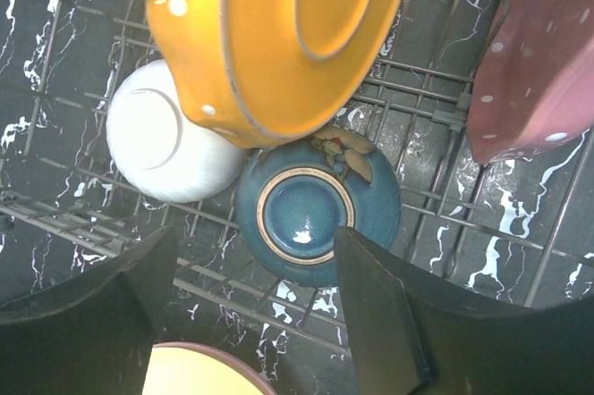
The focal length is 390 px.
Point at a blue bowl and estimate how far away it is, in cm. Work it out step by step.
Pixel: (318, 184)
Edge pixels: (244, 237), (397, 181)
Span in the image = sqrt((397 - 244)^2 + (237 - 181)^2) = 163 px
Real span: about 10.7 cm
Depth = focal length * real span / span in the image = 390 * 10.7 / 163 = 25.6 cm
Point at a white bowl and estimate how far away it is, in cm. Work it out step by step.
Pixel: (176, 158)
Edge pixels: (117, 90), (213, 194)
Span in the image = sqrt((213 - 117)^2 + (194 - 90)^2) = 142 px
Real span: about 10.2 cm
Depth = focal length * real span / span in the image = 390 * 10.2 / 142 = 28.0 cm
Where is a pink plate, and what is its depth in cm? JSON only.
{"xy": [558, 71], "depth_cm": 12.4}
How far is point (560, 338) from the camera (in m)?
0.04
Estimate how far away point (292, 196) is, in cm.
24.0
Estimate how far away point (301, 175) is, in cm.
23.7
